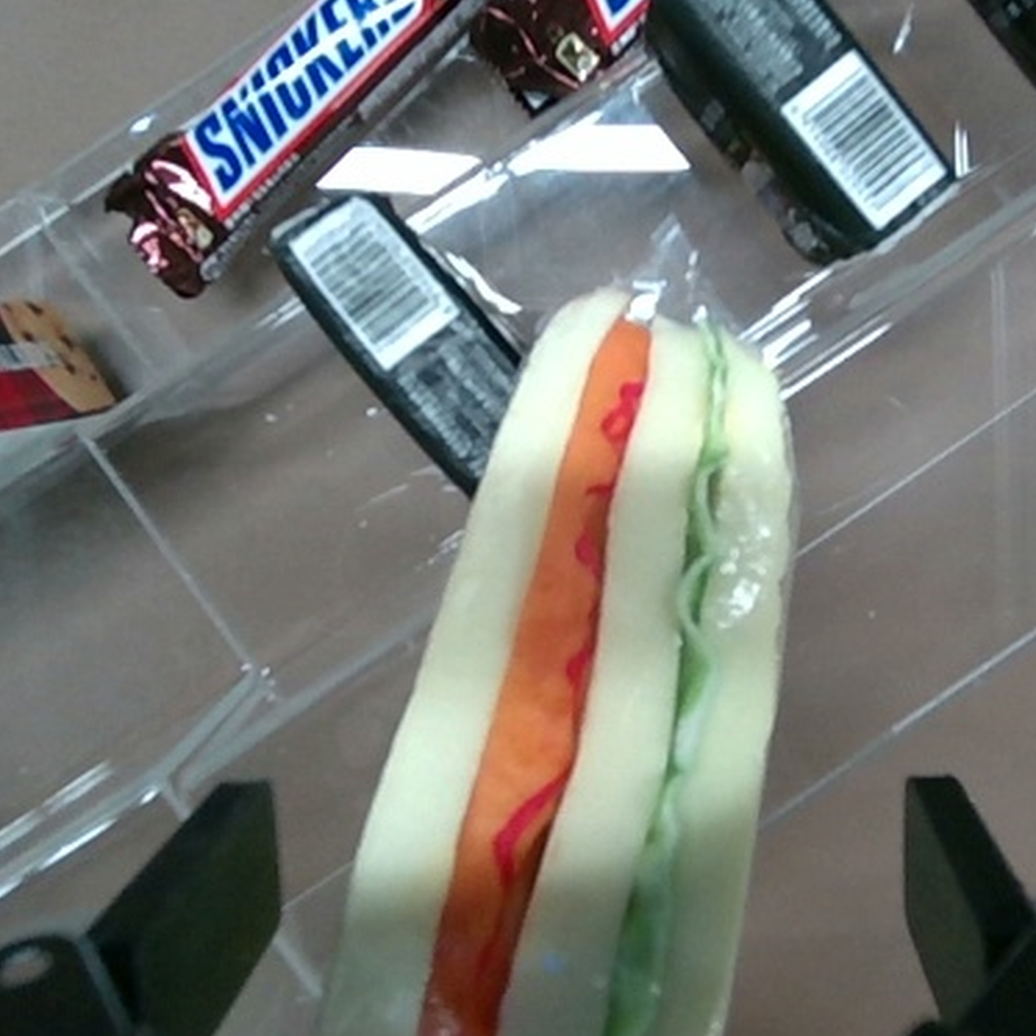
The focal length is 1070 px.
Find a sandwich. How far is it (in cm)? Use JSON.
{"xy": [548, 890], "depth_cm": 13.6}
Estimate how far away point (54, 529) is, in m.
0.354
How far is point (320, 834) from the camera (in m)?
0.218
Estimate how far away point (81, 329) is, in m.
0.343
